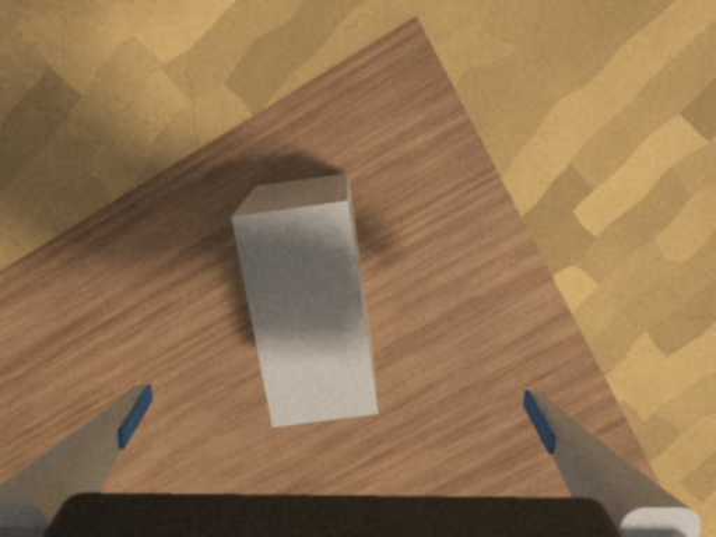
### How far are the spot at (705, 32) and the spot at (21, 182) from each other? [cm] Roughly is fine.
25 centimetres.

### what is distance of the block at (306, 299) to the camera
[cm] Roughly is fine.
20 centimetres.

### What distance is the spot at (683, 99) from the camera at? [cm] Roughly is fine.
24 centimetres.

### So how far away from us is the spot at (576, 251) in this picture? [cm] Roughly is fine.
26 centimetres.

